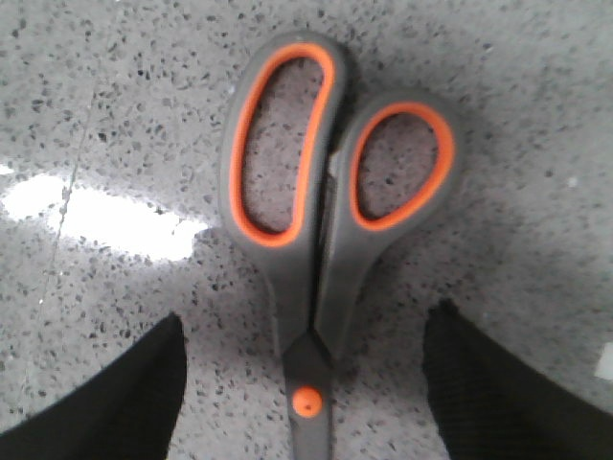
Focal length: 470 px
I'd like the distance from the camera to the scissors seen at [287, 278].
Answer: Around 159 millimetres
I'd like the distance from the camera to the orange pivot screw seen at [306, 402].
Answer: Around 161 millimetres
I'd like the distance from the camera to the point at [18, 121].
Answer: Around 154 millimetres
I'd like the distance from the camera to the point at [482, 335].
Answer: Around 99 millimetres
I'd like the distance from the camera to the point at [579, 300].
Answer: Around 173 millimetres
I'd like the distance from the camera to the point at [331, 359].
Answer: Around 163 millimetres
